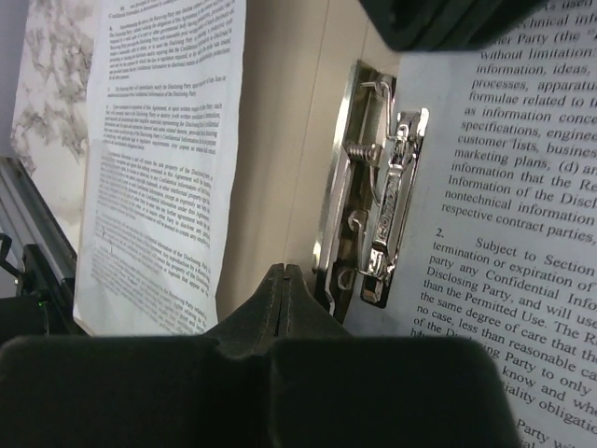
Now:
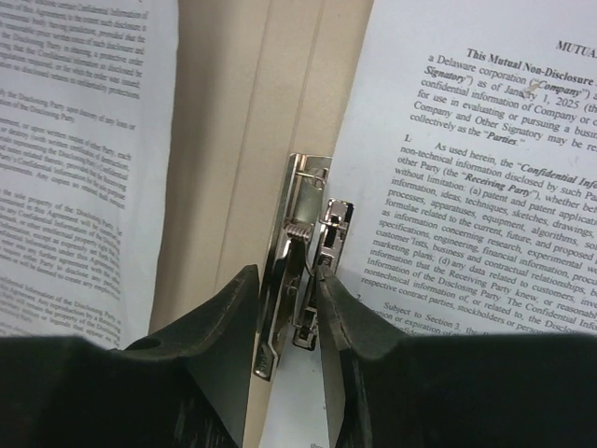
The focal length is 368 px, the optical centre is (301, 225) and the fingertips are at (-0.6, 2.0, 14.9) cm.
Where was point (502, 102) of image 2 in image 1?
out of view
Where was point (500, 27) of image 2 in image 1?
out of view
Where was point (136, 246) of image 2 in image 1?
[217, 187]
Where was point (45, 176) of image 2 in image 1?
[176, 145]
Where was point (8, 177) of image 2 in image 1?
[156, 151]
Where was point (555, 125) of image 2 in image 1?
out of view
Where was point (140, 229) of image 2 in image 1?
[222, 166]
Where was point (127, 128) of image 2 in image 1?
[221, 80]
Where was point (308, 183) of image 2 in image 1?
[375, 94]
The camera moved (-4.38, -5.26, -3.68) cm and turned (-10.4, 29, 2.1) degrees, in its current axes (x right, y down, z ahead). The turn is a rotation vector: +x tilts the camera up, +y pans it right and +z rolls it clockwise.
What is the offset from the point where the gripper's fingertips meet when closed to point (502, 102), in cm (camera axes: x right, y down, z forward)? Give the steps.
Same point in image 1: out of view, so can't triangulate
Depth ≈ 13.8 cm
Right of the camera ≈ 7.7 cm
Down from the camera ≈ -4.7 cm
From the fingertips = (right, down, depth) − fingertips = (7.7, -4.7, 13.8) − (-0.6, 2.0, 14.9) = (8.3, -6.7, -1.1) cm
Between the fingers? no
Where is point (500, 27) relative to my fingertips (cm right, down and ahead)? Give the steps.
Same point in image 1: out of view, so can't triangulate
Depth ≈ 13.4 cm
Right of the camera ≈ 7.4 cm
Down from the camera ≈ -7.3 cm
From the fingertips = (right, down, depth) − fingertips = (7.4, -7.3, 13.4) − (-0.6, 2.0, 14.9) = (8.0, -9.3, -1.5) cm
Between the fingers? no
